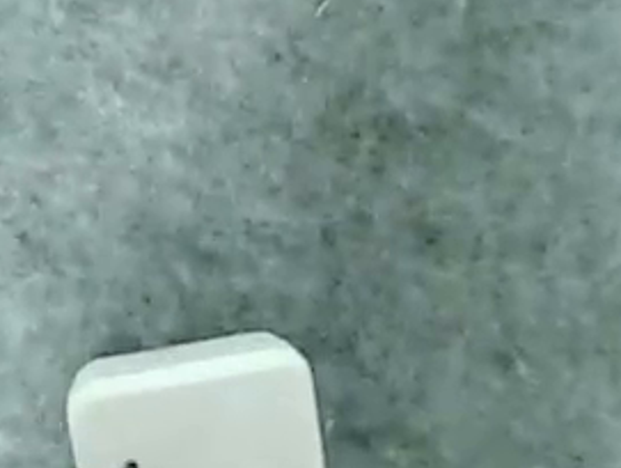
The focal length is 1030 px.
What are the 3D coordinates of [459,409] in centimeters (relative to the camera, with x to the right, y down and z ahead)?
(2.2, 2.5, 15.0)

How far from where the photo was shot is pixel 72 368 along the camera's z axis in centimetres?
13.8

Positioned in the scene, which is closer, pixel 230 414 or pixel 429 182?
pixel 230 414

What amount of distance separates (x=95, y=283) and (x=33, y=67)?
30 millimetres

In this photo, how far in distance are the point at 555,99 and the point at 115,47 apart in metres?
0.063

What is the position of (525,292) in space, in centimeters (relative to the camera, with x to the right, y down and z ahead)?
(3.1, 0.9, 15.3)

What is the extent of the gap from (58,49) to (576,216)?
0.077m

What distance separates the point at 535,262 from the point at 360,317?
0.027m

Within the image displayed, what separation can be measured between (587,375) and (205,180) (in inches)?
2.49

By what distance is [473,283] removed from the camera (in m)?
0.151

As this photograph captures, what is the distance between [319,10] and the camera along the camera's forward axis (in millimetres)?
146

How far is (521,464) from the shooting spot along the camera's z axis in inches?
6.00

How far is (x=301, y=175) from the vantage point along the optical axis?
146 millimetres

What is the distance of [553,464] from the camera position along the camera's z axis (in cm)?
15.3

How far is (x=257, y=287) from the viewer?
5.67 inches

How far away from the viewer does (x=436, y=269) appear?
0.150 meters

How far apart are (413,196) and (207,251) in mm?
31

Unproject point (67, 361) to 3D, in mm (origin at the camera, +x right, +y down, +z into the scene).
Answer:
(-33, 17, 138)

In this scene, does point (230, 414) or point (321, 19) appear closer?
point (230, 414)

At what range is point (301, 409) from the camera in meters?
0.121

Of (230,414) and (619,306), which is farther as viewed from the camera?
(619,306)
